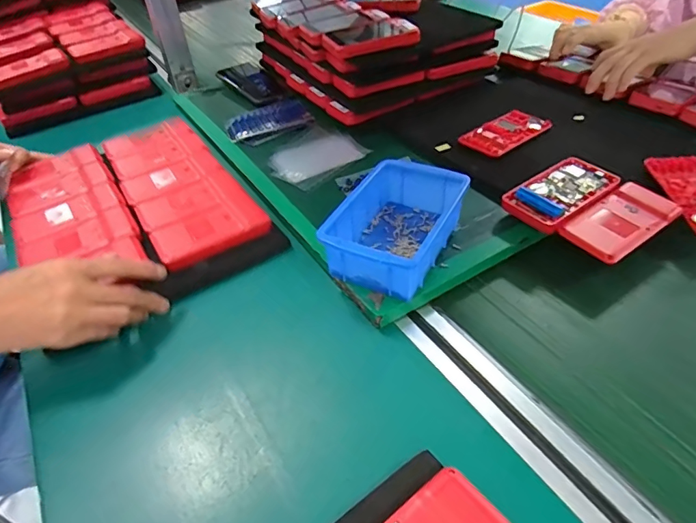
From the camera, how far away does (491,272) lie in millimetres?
475

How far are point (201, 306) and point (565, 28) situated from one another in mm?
706

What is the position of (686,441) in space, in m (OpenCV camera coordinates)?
(0.245, 0.131, 0.347)

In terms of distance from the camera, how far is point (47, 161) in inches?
25.29

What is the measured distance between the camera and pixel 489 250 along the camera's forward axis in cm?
47.5

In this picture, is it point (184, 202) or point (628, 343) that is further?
point (184, 202)

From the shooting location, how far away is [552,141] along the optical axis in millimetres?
610

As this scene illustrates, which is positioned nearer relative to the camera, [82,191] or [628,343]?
[628,343]

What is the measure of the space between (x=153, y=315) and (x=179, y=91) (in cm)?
53.9

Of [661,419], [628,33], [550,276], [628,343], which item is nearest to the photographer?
[661,419]

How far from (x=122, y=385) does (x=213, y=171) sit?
293 millimetres

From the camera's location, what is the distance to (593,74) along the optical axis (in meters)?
0.69

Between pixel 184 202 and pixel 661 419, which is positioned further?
pixel 184 202

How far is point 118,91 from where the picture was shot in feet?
2.73

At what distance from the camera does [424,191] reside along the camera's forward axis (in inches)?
20.01

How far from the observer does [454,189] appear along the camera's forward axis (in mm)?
467

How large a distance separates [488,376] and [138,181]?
47.9cm

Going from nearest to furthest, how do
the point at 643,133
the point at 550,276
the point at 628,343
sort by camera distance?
the point at 628,343, the point at 550,276, the point at 643,133

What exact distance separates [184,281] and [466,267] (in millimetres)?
281

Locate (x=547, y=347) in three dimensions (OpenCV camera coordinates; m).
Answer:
(0.174, 0.075, 0.416)

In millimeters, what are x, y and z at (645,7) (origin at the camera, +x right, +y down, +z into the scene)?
(515, -439, 827)

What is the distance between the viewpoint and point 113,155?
26.01 inches

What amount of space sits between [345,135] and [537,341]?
1.210ft
